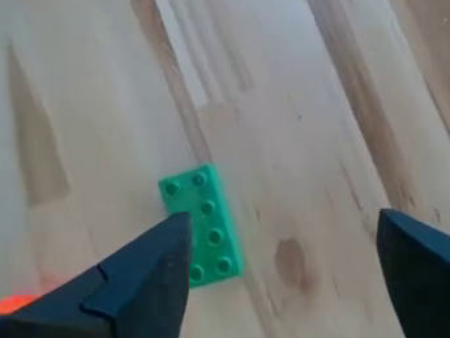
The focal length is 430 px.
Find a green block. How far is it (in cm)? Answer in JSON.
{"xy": [191, 188], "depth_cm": 24.0}
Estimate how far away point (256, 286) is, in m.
0.25
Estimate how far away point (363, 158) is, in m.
0.25
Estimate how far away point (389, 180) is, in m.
0.24
